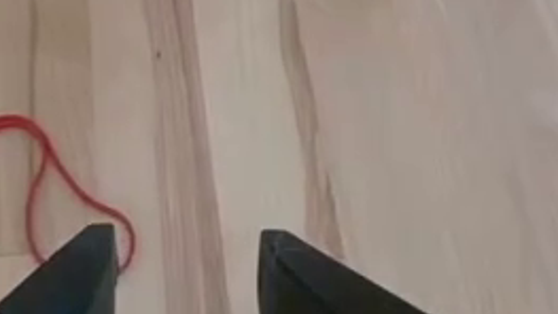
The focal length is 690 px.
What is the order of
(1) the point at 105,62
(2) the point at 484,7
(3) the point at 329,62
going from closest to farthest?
(1) the point at 105,62, (3) the point at 329,62, (2) the point at 484,7

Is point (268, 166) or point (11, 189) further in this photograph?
point (268, 166)

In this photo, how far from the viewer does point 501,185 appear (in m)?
0.311

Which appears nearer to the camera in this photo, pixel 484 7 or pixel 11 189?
pixel 11 189

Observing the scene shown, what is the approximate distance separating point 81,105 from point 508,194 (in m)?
0.180

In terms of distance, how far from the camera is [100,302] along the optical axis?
8.0cm

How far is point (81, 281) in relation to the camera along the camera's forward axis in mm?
81

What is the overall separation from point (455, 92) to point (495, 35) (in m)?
0.039

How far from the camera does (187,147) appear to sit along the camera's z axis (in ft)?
0.920

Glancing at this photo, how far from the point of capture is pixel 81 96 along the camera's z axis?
0.277 m

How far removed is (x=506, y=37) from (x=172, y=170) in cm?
16.9

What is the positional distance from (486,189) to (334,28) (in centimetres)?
9.3

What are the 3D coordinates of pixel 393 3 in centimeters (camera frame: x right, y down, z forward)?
(5.0, -7.1, 33.3)

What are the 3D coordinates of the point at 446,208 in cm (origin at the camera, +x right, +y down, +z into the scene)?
(6.5, 2.1, 30.0)

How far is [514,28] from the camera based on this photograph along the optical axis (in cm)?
34.4

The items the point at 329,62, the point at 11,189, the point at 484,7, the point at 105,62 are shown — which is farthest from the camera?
the point at 484,7

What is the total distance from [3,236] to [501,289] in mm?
194

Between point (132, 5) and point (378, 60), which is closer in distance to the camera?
point (132, 5)

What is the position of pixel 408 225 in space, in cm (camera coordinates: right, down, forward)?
(4.9, 2.7, 29.3)

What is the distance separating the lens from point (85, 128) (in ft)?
0.892

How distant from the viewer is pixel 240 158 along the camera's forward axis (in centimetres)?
28.5

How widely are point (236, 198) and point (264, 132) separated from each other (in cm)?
3.2

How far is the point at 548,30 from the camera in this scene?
348 mm
